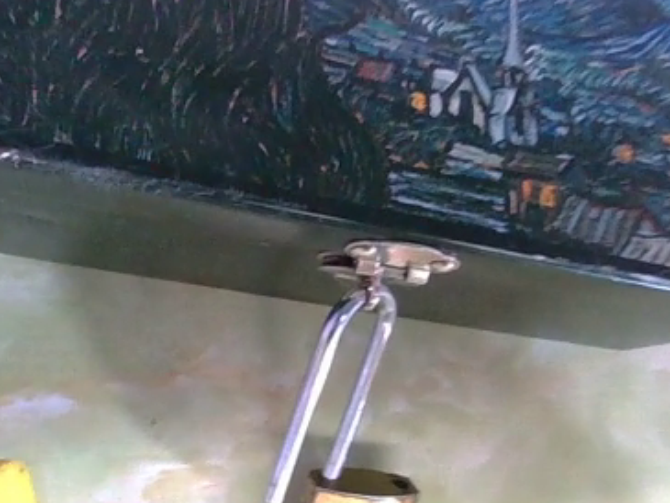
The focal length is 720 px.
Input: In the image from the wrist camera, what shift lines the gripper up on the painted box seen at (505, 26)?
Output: 0.02 meters right, then 0.04 meters up
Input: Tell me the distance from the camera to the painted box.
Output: approximately 0.15 meters
